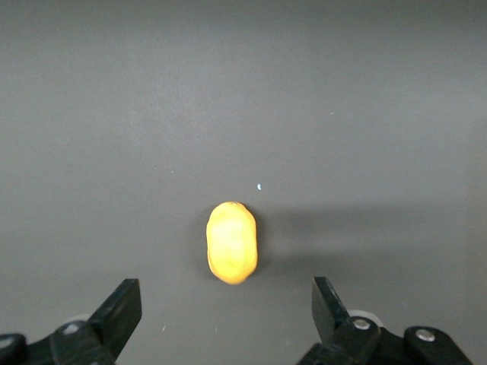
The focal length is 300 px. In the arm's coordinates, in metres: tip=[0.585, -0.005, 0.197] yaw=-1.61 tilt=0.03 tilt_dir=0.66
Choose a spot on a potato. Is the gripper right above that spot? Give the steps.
Potato: pixel (232, 242)
Spot straight below the gripper: (239, 235)
Error right in the image ≈ -0.008 m
Error up in the image ≈ -0.007 m
Image right, in the arm's axes = (cos(yaw), sin(yaw)) = (cos(-1.61), sin(-1.61)) = (-0.039, -0.999)
Image up, in the arm's axes = (-sin(yaw), cos(yaw)) = (0.999, -0.039)
Move = error right × image right + error up × image up = -0.008 × (-0.039, -0.999) + (-0.007) × (0.999, -0.039) = (-0.007, 0.008) m
Target = tip + move = (0.585, -0.005) + (-0.007, 0.008) = (0.578, 0.003) m
Length of the move = √((-0.007)² + 0.008²) = 0.011 m
Lined up (within 0.02 m)? 0.011 < 0.02, so yes
